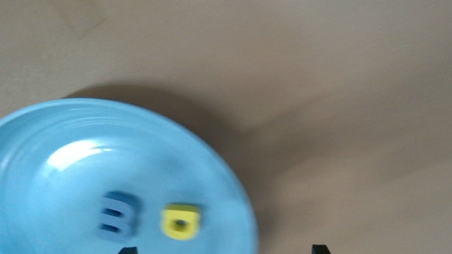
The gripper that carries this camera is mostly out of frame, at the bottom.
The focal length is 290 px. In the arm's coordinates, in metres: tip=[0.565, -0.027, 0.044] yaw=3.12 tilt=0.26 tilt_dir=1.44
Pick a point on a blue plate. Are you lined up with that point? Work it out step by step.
Blue plate: at (73, 152)
Where the gripper would land: (231, 214)
Gap right in the picture ≈ -0.105 m
Gap up in the picture ≈ 0.042 m
Picture right, in the arm's axes = (cos(yaw), sin(yaw)) = (cos(3.12), sin(3.12)) = (-1.000, 0.022)
Picture up, in the arm's axes = (-sin(yaw), cos(yaw)) = (-0.022, -1.000)
Move = gap right × picture right + gap up × picture up = -0.105 × (-1.000, 0.022) + 0.042 × (-0.022, -1.000) = (0.104, -0.044) m
Goal = tip + move = (0.565, -0.027) + (0.104, -0.044) = (0.669, -0.071) m
Distance to move = √(0.104² + (-0.044)²) = 0.113 m
Lined up (within 0.02 m)? 0.113 ≥ 0.02, so no
